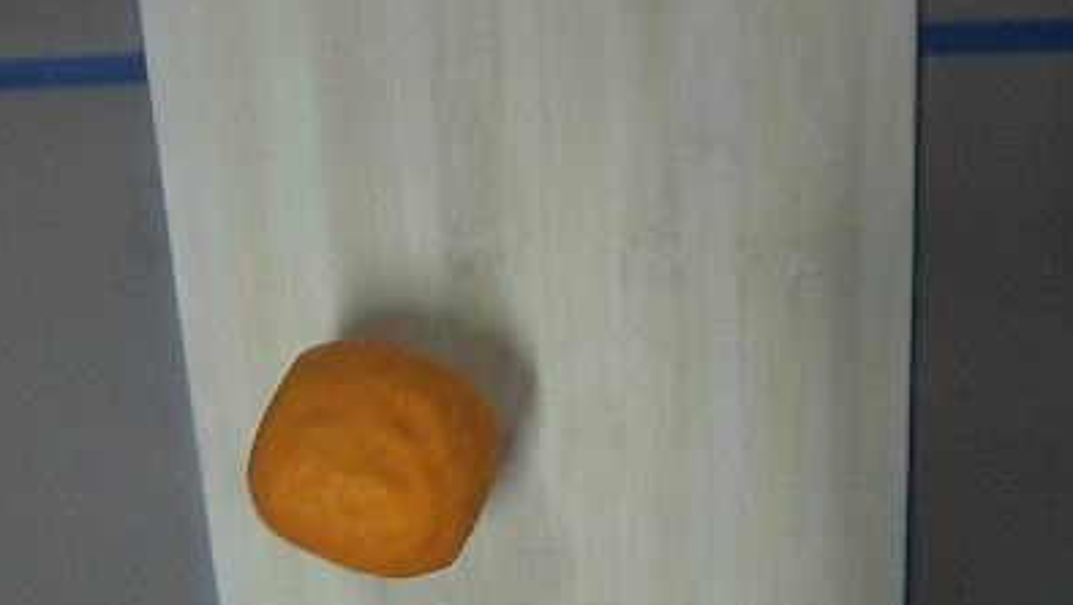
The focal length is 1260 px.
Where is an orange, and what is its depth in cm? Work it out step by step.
Position in the image: (377, 456)
Edges: (269, 408), (483, 509)
Apparent span = sqrt((483 - 269)^2 + (509 - 408)^2) = 237 px
Actual span: about 6.9 cm
Depth = focal length * actual span / apparent span = 1260 * 6.9 / 237 = 36.7 cm
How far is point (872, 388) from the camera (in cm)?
41.8
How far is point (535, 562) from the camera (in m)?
0.44
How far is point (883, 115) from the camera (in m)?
0.39
